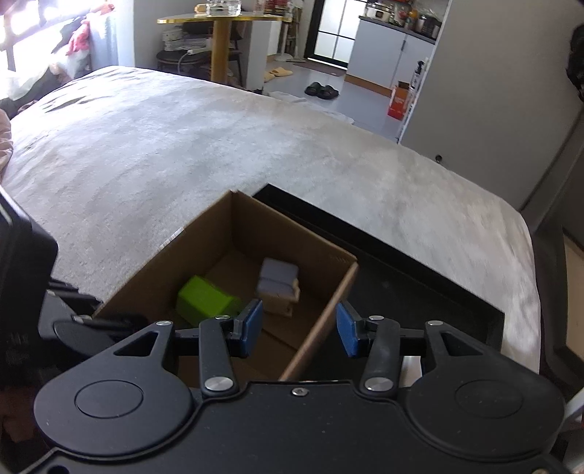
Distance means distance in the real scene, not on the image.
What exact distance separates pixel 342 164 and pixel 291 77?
206.2cm

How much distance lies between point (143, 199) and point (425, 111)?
140.8 centimetres

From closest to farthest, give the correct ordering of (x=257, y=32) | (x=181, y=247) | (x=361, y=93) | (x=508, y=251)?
1. (x=181, y=247)
2. (x=508, y=251)
3. (x=257, y=32)
4. (x=361, y=93)

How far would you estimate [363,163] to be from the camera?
1.752 feet

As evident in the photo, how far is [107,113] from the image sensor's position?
21.85 inches

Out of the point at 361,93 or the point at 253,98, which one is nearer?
the point at 253,98

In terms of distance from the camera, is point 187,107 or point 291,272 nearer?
point 291,272

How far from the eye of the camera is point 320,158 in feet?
1.709

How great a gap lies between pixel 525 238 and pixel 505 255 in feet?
0.422

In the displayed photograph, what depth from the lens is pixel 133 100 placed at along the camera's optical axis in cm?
61.2

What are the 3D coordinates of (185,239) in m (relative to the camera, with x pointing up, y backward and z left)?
(0.001, -0.231, 0.103)

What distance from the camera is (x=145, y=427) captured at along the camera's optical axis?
3.8cm

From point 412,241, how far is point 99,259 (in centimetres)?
46.1

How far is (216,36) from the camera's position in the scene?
2.673 ft

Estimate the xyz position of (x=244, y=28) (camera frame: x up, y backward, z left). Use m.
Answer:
(1.205, -1.172, 0.312)

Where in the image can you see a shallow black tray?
[420,288]

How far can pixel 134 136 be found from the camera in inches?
19.06

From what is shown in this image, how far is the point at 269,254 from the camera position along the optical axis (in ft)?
0.949
